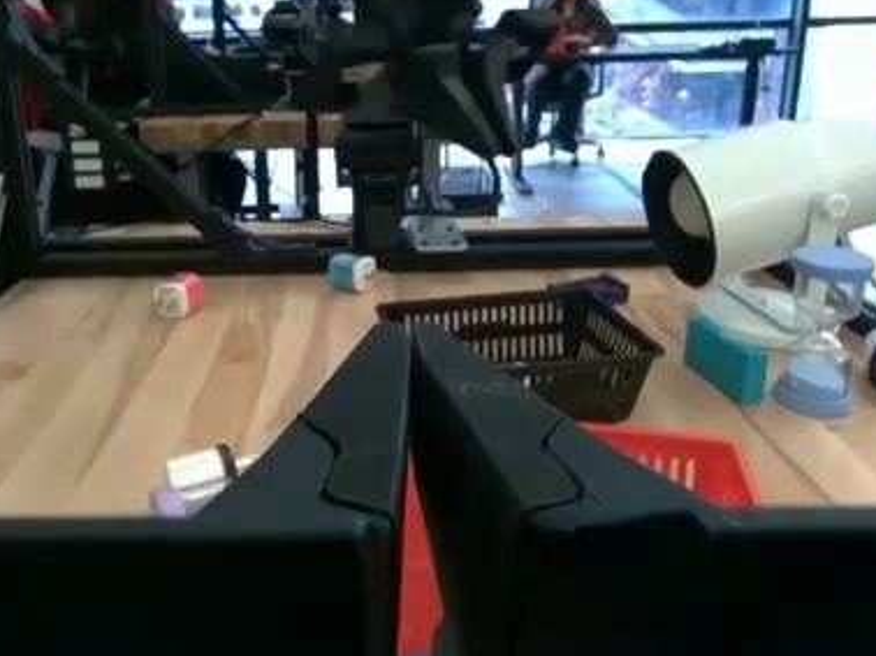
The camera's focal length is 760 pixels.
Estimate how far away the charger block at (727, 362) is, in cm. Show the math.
Actual span ≈ 5.8 cm
Endpoints: (687, 339), (765, 385)
Span in the image = √((765 − 687)² + (385 − 339)²) = 91 px
Depth = focal length × actual span ÷ span in the image = 760 × 5.8 ÷ 91 = 48.4 cm
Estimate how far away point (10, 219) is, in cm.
73.7
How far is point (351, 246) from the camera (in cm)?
75.0
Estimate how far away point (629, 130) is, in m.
3.996
